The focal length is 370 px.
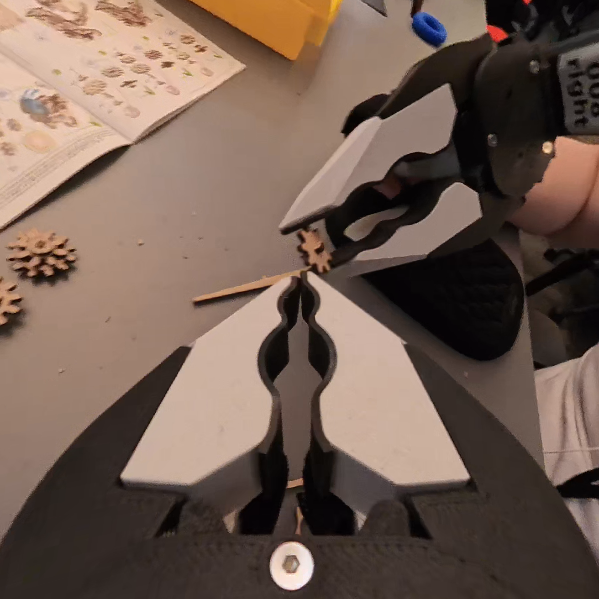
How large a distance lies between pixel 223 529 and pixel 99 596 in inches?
0.69

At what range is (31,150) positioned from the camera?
0.694 ft

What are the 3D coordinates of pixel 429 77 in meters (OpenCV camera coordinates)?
(0.058, -0.099, 0.167)

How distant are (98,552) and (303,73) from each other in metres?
0.42

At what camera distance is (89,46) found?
27.2cm

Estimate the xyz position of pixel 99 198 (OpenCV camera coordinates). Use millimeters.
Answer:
(-119, -60, 223)

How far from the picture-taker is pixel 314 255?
16.2cm

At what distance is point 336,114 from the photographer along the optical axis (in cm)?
36.6

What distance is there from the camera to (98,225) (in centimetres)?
21.4

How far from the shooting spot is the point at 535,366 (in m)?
0.50

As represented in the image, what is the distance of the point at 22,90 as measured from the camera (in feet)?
0.74

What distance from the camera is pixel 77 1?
0.29 m

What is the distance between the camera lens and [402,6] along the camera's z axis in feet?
2.19

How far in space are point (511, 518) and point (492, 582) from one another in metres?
0.01

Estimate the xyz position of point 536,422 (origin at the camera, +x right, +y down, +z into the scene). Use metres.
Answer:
(0.181, 0.094, 0.275)
